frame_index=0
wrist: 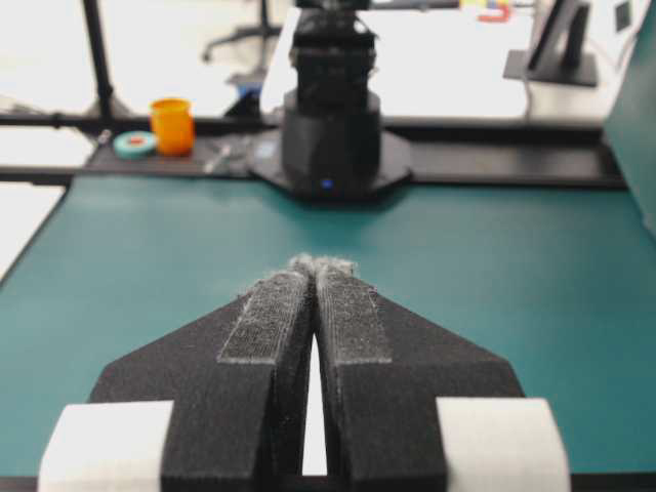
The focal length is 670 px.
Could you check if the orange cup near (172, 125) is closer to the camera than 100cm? Yes.
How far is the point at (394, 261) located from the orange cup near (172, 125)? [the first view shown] 36.2cm.
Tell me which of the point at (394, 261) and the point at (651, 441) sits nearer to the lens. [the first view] The point at (651, 441).
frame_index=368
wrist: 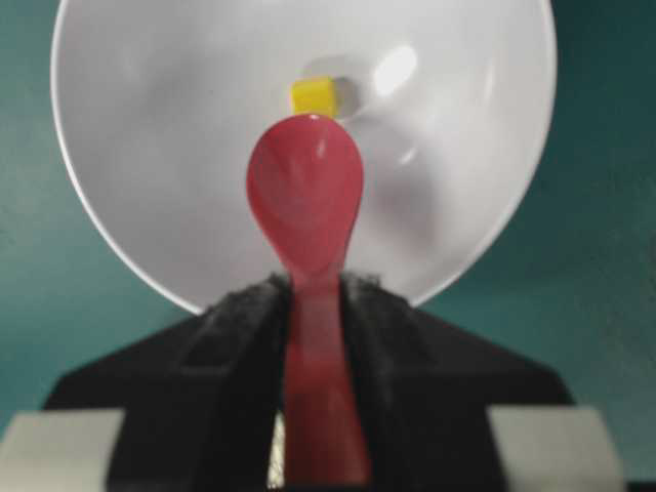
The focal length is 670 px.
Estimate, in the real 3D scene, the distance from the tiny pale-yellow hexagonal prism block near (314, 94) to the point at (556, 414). 15.8cm.
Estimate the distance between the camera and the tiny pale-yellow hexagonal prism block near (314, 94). 21.5cm.
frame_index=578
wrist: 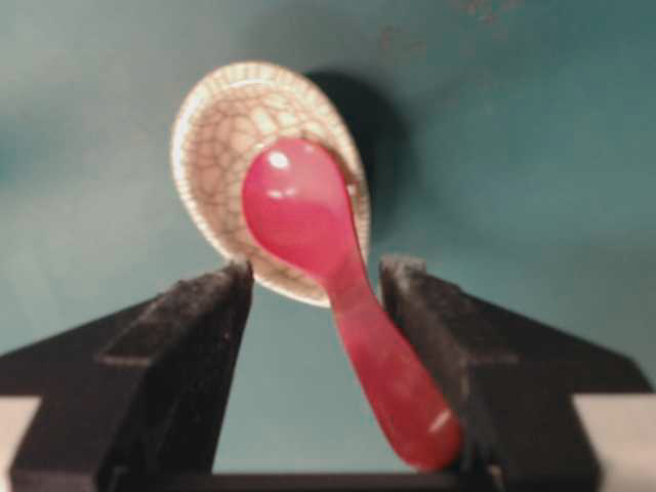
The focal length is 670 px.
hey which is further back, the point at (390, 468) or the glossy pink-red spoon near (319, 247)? The point at (390, 468).
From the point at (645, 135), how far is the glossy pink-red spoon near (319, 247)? 11.4cm.
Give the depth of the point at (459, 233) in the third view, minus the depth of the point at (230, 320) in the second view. 12.8cm.
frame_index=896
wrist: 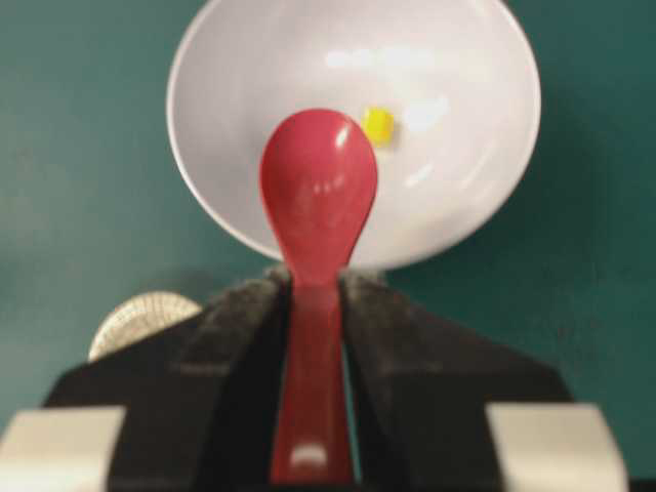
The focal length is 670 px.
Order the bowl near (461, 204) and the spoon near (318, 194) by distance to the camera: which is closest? The spoon.
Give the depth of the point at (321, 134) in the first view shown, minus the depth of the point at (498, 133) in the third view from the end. 55.4cm.
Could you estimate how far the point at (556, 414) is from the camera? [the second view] 7.6cm.
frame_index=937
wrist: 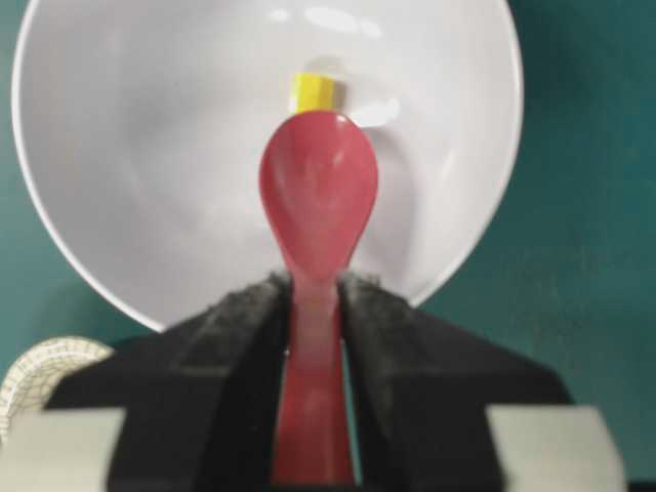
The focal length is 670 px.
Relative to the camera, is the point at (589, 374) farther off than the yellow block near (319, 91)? Yes.
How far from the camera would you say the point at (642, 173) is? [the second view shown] 23.0cm.
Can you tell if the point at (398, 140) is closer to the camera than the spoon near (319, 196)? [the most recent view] No.
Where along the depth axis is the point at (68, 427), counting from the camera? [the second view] 6.9cm.
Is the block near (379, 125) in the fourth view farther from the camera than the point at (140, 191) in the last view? Yes.
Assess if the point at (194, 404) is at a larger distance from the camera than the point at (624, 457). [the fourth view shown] No.
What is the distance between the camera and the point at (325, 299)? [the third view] 22.7cm.
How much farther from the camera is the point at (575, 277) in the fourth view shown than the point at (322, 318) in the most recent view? 16.8cm.
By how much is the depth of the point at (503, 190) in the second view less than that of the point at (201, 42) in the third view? 6.8cm.
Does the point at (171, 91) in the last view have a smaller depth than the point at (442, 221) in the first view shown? Yes.
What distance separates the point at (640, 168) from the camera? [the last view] 24.9cm.
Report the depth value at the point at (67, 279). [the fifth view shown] 26.8cm.
